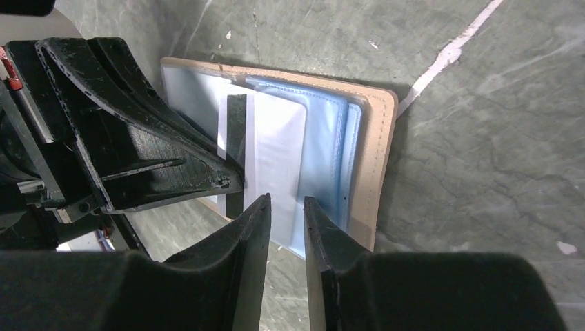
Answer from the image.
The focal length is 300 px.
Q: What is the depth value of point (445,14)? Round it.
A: 10 centimeters
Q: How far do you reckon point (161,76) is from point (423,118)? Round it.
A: 20 centimeters
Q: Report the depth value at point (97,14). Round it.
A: 27 centimeters
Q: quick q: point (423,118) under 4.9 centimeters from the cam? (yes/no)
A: No
